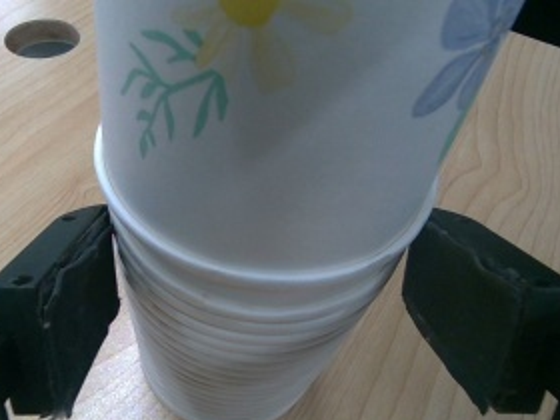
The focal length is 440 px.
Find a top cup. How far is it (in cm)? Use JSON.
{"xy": [285, 105], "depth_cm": 5.0}
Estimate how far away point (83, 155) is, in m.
0.23
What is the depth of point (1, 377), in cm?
7.0
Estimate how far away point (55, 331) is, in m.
0.07
